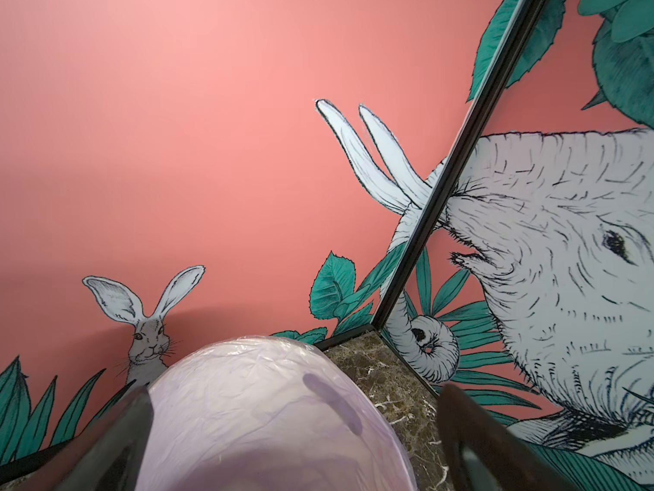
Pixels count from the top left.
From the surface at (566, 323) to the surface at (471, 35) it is 22.0 inches.
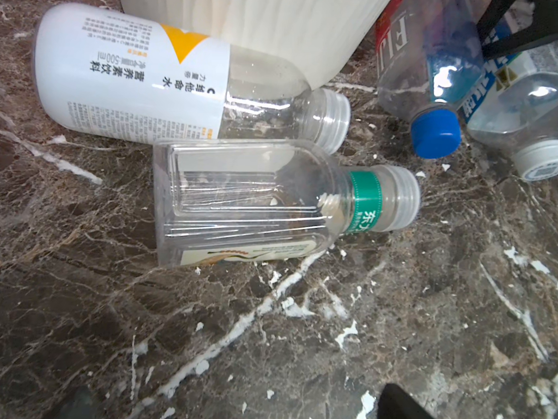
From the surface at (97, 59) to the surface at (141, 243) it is 3.9 inches.
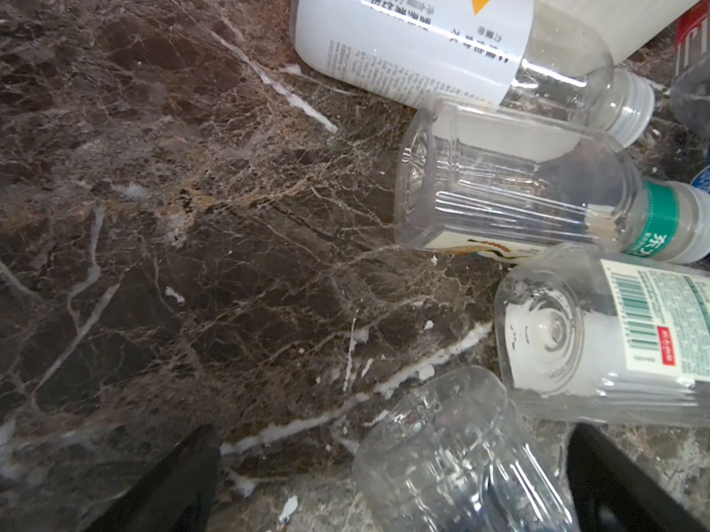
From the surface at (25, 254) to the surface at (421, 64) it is 7.3 inches.
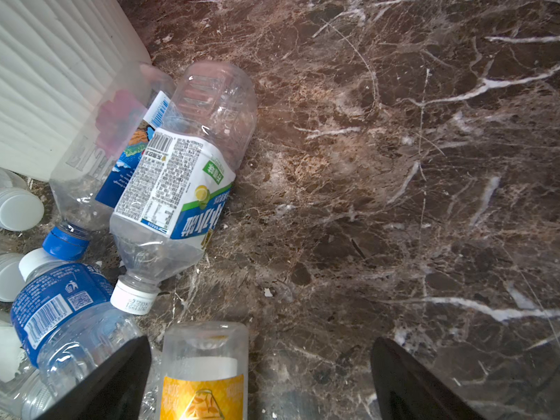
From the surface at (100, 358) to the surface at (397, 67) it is 13.0 inches.
